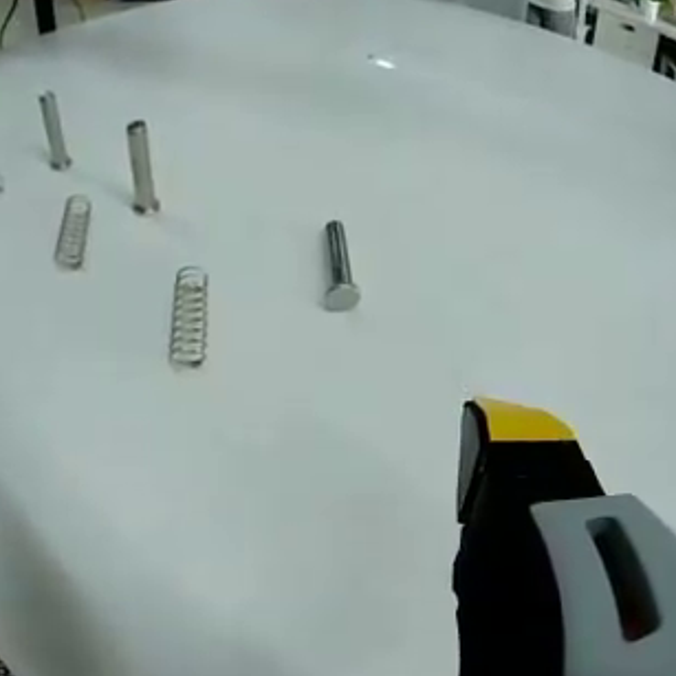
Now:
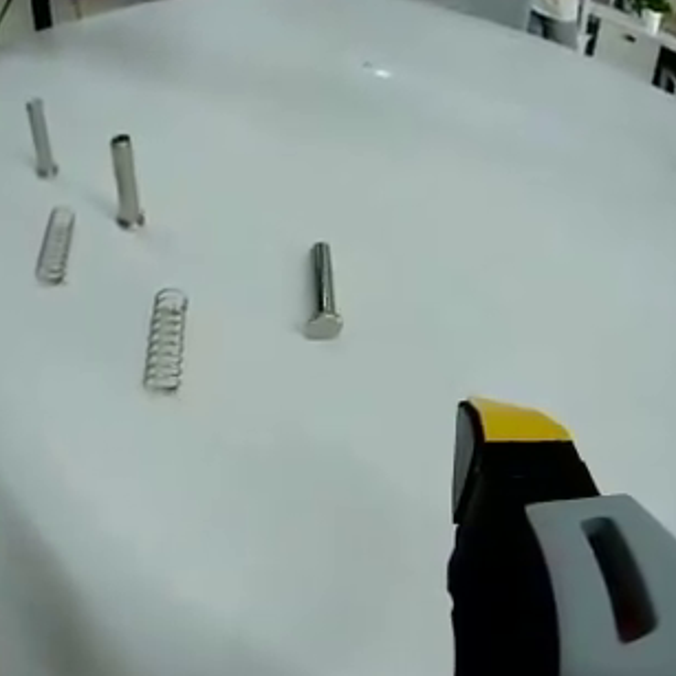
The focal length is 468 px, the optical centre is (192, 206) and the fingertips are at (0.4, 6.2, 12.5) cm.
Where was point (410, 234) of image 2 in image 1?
[419, 213]
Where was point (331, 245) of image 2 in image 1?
[344, 223]
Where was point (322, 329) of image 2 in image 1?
[340, 300]
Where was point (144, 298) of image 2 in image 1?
[165, 275]
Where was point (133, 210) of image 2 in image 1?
[148, 196]
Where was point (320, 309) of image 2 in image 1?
[337, 280]
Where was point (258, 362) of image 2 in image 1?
[278, 335]
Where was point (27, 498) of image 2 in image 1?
[30, 493]
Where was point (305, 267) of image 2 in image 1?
[320, 244]
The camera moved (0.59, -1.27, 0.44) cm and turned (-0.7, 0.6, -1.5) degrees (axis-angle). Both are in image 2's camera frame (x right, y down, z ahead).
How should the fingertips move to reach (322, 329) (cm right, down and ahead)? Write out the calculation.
Same point in image 1: (340, 300)
Lens distortion: small
With the camera's turn undone = (340, 300) rotated by (0.7, -0.6, 1.5) degrees = (332, 298)
Shift in y = 298 - 329 = -31 px
Pixels from centre = 298 - 206 = 92 px
Depth = (focal length × move down - pixels from centre × move ahead) / shift = (468 × (-1.27) - 92 × 0.44) / (-31) = (-594.36 - 40.48) / (-31) = -634.84 / (-31) = 20.5 cm
Right of the camera ≈ 6.0 cm
Down from the camera ≈ 5.6 cm
Offset = (right, down, depth) - fingertips = (6.0, 5.6, 20.5) - (0.4, 6.2, 12.5) = (5.6, -0.6, 8.0) cm
Is that point where the fingertips would close? no
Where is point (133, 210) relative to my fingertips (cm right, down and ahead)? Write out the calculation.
Same point in image 1: (148, 196)
Lens distortion: small
With the camera's turn undone = (148, 196) rotated by (0.7, -0.6, 1.5) degrees = (143, 189)
Shift in y = 189 - 210 = -21 px
Pixels from centre = 189 - 206 = -17 px
Depth = (focal length × move down - pixels from centre × move ahead) / shift = (468 × (-1.27) - (-17) × 0.44) / (-21) = (-594.36 - (-7.48)) / (-21) = -586.88 / (-21) = 27.9 cm
Right of the camera = (x - centre x) × depth / focal length = (133 - 192) × 27.9 / 468 = -3.5 cm
Down from the camera = (y - centre y) × depth / focal length = (210 - 206) × 27.9 / 468 = 0.2 cm
Offset = (right, down, depth) - fingertips = (-3.5, 0.2, 27.9) - (0.4, 6.2, 12.5) = (-3.9, -6.0, 15.4) cm
Is that point where the fingertips would close? no
